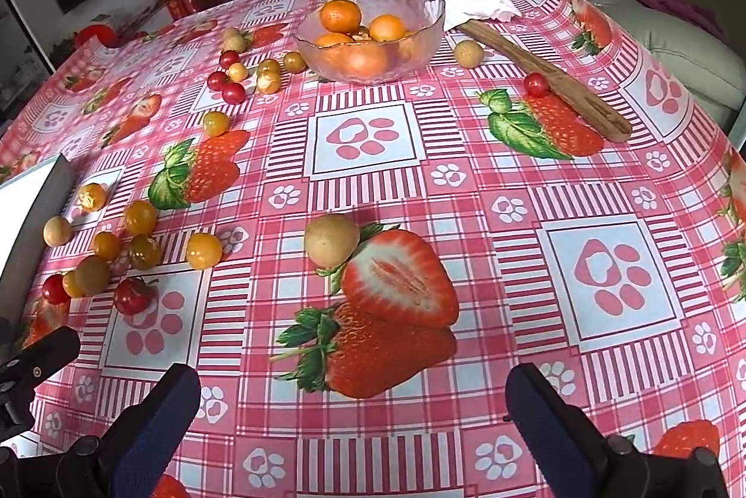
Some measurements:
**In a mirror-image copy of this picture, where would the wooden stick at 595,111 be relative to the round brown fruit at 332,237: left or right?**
Left

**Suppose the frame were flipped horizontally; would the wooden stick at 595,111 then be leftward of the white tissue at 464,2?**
Yes

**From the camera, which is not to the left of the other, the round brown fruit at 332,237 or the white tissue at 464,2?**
The white tissue

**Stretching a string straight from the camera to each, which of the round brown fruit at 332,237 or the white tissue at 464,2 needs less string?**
The round brown fruit

